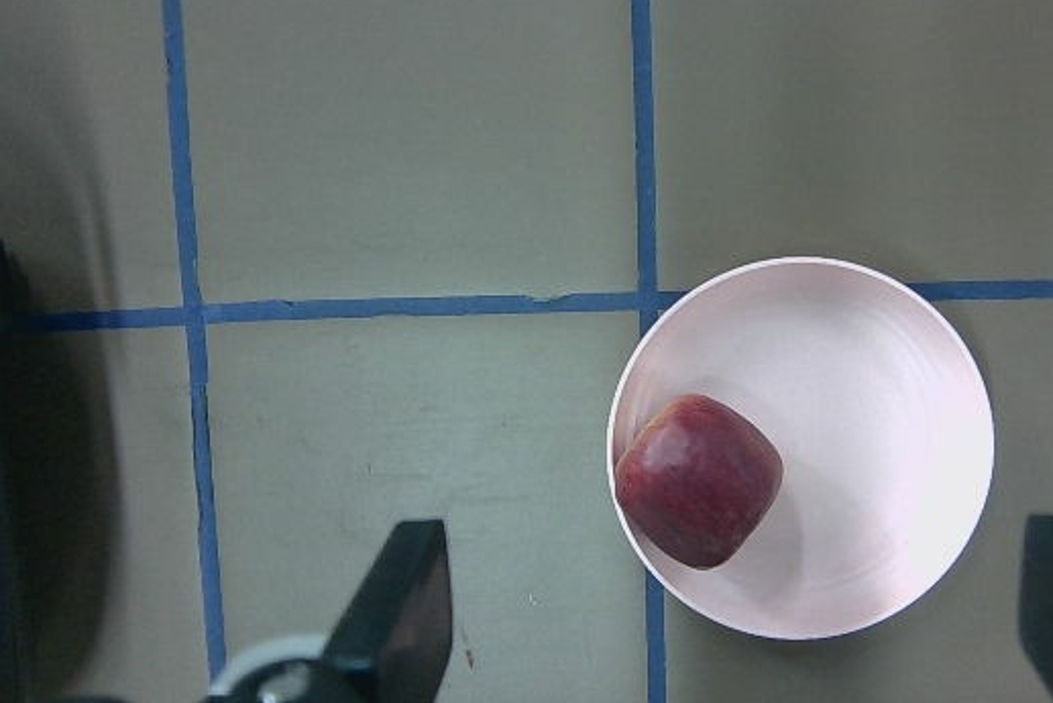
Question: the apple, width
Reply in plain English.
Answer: That'd be about 6.8 centimetres.

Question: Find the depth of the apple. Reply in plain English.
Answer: Roughly 43.3 centimetres from the viewpoint.

